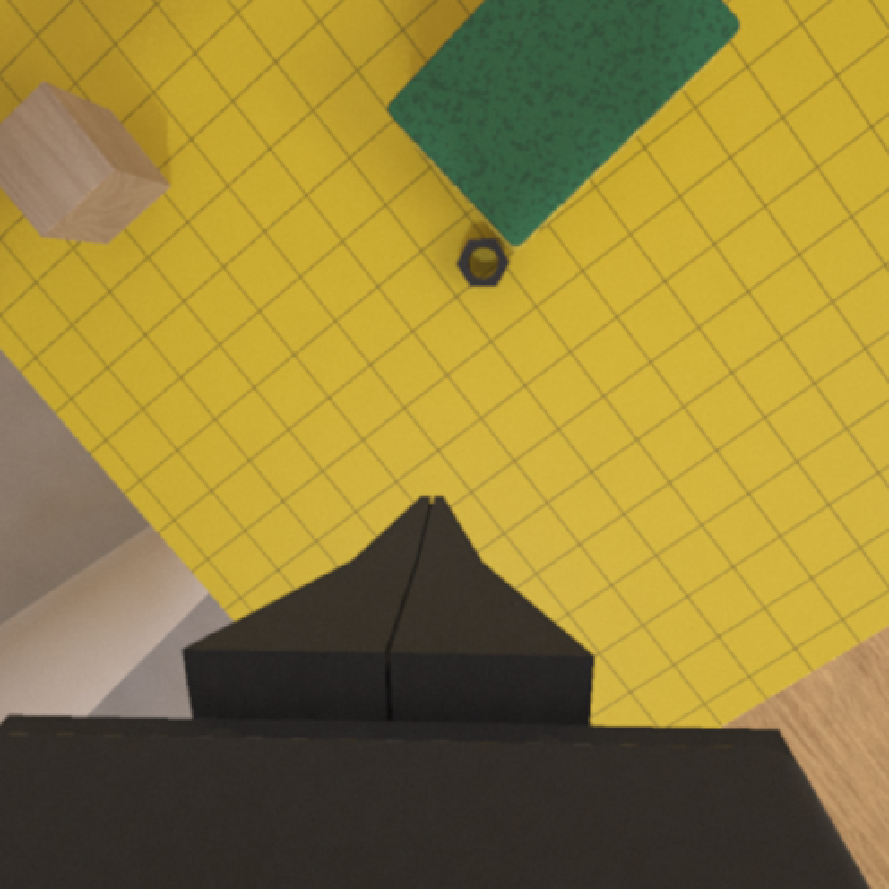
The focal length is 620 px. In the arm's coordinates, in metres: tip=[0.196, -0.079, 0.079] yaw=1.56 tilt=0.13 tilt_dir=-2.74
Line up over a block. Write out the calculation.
Block: at (70, 167)
Spot straight below the gripper: (473, 404)
Error right in the picture ≈ -0.148 m
Error up in the picture ≈ 0.093 m
Picture right, in the arm's axes = (cos(yaw), sin(yaw)) = (cos(1.56), sin(1.56)) = (0.011, 1.000)
Picture up, in the arm's axes = (-sin(yaw), cos(yaw)) = (-1.000, 0.011)
Move = error right * picture right + error up * picture up = -0.148 * (0.011, 1.000) + 0.093 * (-1.000, 0.011) = (-0.095, -0.147) m
Goal = tip + move = (0.196, -0.079) + (-0.095, -0.147) = (0.101, -0.226) m
Distance to move = sqrt((-0.095)^2 + (-0.147)^2) = 0.175 m
Lined up to begin with (within 0.02 m)? 0.175 >= 0.02, so no
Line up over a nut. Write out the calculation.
Nut: at (470, 251)
Spot straight below the gripper: (473, 404)
Error right in the picture ≈ -0.001 m
Error up in the picture ≈ 0.065 m
Picture right, in the arm's axes = (cos(yaw), sin(yaw)) = (cos(1.56), sin(1.56)) = (0.011, 1.000)
Picture up, in the arm's axes = (-sin(yaw), cos(yaw)) = (-1.000, 0.011)
Move = error right * picture right + error up * picture up = -0.001 * (0.011, 1.000) + 0.065 * (-1.000, 0.011) = (-0.065, 0.000) m
Goal = tip + move = (0.196, -0.079) + (-0.065, 0.000) = (0.131, -0.079) m
Distance to move = sqrt((-0.065)^2 + 0.000^2) = 0.065 m
Lined up to begin with (within 0.02 m)? 0.065 >= 0.02, so no
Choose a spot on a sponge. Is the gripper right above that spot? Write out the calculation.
Sponge: at (563, 63)
Spot straight below the gripper: (473, 404)
Error right in the picture ≈ 0.033 m
Error up in the picture ≈ 0.127 m
Picture right, in the arm's axes = (cos(yaw), sin(yaw)) = (cos(1.56), sin(1.56)) = (0.011, 1.000)
Picture up, in the arm's axes = (-sin(yaw), cos(yaw)) = (-1.000, 0.011)
Move = error right * picture right + error up * picture up = 0.033 * (0.011, 1.000) + 0.127 * (-1.000, 0.011) = (-0.127, 0.034) m
Goal = tip + move = (0.196, -0.079) + (-0.127, 0.034) = (0.069, -0.045) m
Distance to move = sqrt((-0.127)^2 + 0.034^2) = 0.131 m
Lined up (within 0.02 m)? 0.131 >= 0.02, so no
